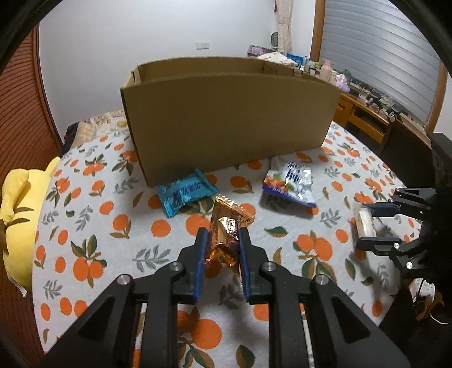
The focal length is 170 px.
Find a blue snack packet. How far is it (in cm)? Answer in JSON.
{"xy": [186, 192], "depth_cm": 17.5}
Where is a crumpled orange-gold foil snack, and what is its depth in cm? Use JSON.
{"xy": [229, 215], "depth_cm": 12.7}
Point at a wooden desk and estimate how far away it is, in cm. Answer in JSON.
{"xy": [364, 113], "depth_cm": 94.9}
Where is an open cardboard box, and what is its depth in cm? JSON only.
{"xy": [226, 113], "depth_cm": 16.6}
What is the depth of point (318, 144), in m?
0.279
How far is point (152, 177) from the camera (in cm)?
18.7
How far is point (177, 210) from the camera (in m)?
0.174
